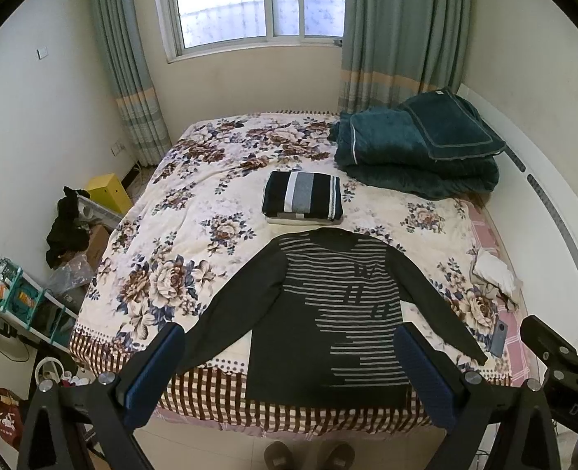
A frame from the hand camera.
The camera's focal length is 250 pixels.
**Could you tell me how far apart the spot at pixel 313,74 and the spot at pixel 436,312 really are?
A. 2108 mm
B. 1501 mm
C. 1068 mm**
C

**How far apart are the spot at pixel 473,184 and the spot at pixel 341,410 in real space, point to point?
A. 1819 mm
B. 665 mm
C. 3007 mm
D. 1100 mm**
B

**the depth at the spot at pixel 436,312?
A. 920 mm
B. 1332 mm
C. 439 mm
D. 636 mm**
C

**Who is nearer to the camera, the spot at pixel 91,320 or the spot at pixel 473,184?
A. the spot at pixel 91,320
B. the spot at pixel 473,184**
A

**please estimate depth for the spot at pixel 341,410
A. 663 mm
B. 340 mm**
B

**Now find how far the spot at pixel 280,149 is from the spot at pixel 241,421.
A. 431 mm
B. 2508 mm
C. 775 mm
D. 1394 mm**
C

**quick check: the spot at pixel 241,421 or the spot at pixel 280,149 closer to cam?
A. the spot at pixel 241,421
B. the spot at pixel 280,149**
A

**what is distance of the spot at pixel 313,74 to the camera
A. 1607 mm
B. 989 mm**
B

